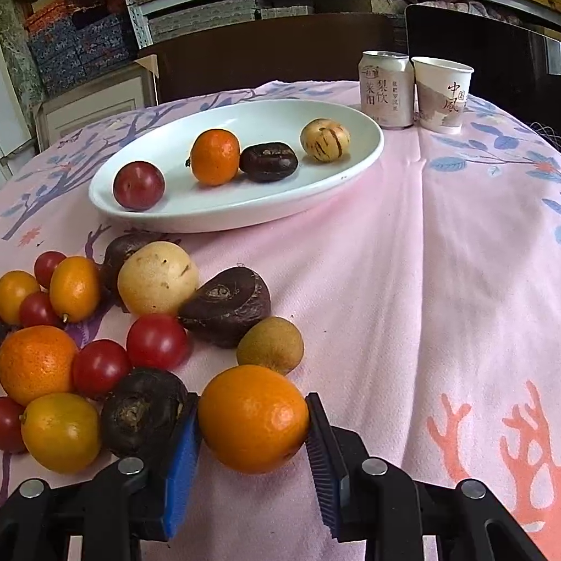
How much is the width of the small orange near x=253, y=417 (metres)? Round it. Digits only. 0.03
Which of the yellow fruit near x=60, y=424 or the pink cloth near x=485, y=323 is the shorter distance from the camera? yellow fruit
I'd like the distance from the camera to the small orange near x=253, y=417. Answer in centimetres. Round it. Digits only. 10
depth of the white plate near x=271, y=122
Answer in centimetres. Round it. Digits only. 33
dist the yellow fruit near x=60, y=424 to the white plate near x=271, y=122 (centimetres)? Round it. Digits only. 35
